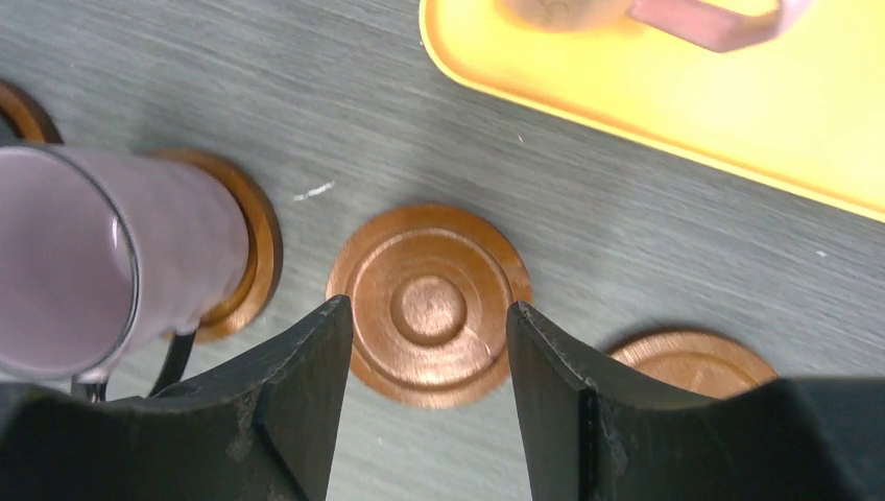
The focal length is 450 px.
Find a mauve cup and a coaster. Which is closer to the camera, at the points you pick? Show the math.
Mauve cup: at (145, 229), depth ≈ 16.5 cm
Coaster: at (428, 270), depth ≈ 23.4 cm
Comparison: 16.5 < 23.4
Answer: mauve cup
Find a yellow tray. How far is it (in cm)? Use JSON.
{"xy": [766, 110], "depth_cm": 20.7}
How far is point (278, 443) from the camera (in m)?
0.081
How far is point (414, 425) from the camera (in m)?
0.256
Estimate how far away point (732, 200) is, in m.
0.217
